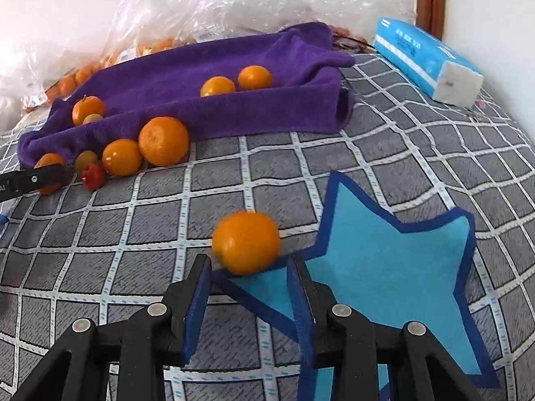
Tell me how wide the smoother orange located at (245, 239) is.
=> About 1.3 inches.
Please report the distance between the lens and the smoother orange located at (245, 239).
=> About 4.5 inches.
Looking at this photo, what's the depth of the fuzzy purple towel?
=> About 7.4 inches.
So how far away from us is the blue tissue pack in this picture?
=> About 7.6 inches.
